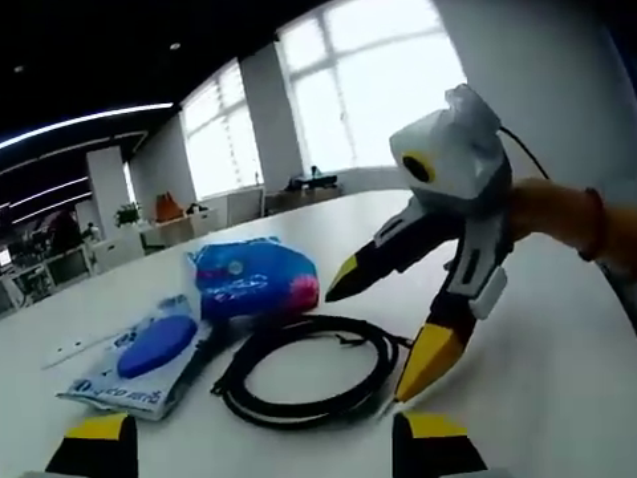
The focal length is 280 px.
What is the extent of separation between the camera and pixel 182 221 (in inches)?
114.83

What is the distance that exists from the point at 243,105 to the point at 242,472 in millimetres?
3702

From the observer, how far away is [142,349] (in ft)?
0.711

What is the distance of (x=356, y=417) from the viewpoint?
5.84 inches

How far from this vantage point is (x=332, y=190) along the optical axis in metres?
2.373

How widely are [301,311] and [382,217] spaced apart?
1.867ft

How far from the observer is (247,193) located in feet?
8.140

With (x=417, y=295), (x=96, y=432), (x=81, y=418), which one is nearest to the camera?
(x=96, y=432)

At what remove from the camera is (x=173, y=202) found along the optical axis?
9.889 feet

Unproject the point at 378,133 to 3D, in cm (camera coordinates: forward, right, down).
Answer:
(224.9, 53.1, -90.2)

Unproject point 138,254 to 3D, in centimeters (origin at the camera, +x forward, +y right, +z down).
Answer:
(283.6, -209.6, 11.3)

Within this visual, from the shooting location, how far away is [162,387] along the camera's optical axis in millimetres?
163

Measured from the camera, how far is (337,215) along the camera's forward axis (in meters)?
0.952

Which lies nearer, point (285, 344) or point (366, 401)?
point (366, 401)

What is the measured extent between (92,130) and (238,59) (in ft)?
9.520

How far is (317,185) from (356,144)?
538 millimetres

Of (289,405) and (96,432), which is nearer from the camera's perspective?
(96,432)

